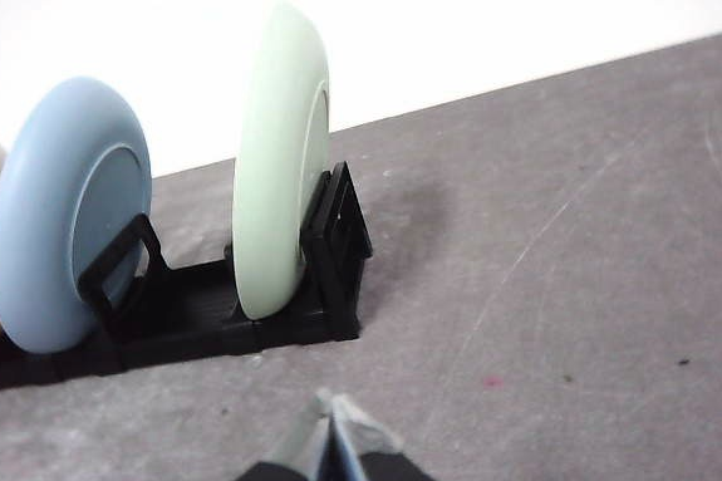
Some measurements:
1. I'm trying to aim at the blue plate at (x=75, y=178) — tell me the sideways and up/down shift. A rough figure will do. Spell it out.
left: one hundred fifty-six millimetres, up: sixteen millimetres
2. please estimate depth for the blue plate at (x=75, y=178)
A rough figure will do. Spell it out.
three hundred forty-seven millimetres
